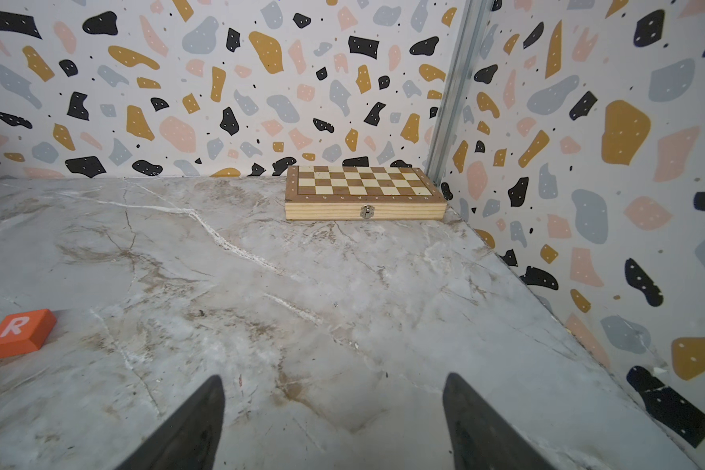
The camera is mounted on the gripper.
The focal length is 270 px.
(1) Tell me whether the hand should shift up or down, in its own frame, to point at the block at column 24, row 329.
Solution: down
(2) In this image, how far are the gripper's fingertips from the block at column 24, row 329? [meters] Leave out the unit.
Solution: 0.280
